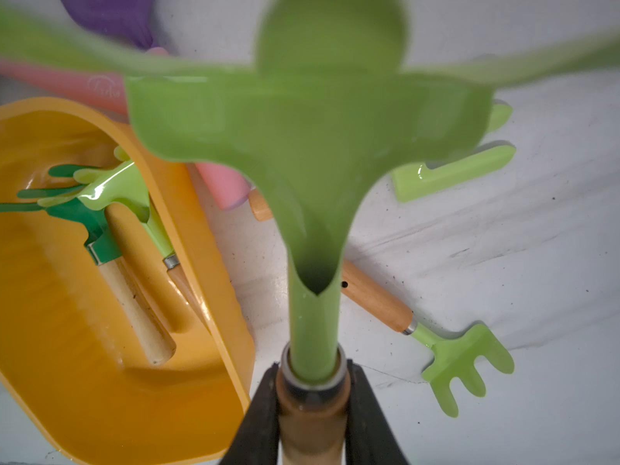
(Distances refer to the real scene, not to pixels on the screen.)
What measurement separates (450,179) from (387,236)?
60 mm

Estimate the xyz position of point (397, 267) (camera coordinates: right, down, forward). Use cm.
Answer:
(7.4, 2.8, 21.8)

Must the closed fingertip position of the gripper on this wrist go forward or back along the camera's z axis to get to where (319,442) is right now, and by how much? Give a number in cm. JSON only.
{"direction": "back", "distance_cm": 2.3}

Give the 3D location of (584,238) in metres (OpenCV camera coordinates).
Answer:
(0.223, 0.005, 0.206)

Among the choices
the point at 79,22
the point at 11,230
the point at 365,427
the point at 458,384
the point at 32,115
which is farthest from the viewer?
the point at 458,384

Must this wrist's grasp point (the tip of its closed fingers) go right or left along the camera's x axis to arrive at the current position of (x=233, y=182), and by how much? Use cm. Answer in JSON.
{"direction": "left", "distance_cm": 5.4}

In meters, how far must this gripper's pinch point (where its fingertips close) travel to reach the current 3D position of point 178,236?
0.107

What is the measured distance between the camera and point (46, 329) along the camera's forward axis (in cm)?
21.5

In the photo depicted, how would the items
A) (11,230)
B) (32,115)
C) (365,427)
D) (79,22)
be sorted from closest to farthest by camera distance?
(365,427), (32,115), (79,22), (11,230)

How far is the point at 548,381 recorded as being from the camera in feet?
0.822

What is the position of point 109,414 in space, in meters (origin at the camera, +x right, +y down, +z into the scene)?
(-0.172, 0.146, 0.227)

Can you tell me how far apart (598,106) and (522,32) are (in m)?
0.075

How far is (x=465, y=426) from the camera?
27.1cm

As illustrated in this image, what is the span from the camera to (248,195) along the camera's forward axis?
183mm

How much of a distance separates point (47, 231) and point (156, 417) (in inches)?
6.78

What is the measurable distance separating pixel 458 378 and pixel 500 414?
66 mm

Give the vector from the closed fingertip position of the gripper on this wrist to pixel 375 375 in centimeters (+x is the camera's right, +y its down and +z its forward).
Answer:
(6.1, 8.0, 15.8)

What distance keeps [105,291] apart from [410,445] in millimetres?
337

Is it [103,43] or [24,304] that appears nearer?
[103,43]

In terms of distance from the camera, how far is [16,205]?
0.614 feet

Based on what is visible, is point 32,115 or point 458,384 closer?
point 32,115

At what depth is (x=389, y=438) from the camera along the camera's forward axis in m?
0.063

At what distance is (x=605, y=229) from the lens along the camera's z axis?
0.203 m

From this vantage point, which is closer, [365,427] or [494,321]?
[365,427]

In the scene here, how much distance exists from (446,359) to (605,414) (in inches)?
7.60

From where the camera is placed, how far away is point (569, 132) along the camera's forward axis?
7.18 inches

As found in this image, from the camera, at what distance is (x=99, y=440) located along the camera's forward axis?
0.213 metres
